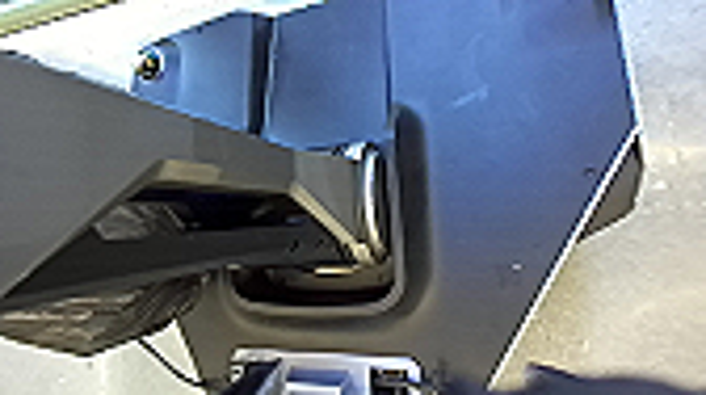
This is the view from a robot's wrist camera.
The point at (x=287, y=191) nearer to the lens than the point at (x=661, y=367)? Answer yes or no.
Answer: Yes
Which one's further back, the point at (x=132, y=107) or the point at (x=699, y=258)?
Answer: point at (x=699, y=258)
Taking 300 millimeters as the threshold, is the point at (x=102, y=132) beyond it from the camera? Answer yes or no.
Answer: No
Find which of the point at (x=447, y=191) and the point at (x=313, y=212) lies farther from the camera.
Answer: point at (x=447, y=191)
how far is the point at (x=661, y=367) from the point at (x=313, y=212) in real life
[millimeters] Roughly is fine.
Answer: 598
